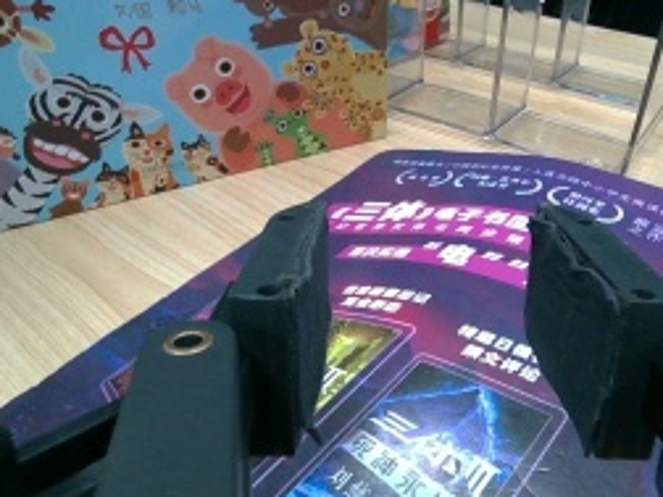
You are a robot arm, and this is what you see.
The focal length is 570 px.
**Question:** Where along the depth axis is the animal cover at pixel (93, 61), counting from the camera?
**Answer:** about 26.8 centimeters

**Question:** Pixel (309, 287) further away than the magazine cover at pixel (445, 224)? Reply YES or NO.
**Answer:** NO

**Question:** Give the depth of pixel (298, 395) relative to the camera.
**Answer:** about 8.1 centimeters

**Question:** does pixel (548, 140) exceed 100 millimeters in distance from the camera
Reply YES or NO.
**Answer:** YES

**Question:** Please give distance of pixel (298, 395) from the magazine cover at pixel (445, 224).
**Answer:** about 14.1 centimeters

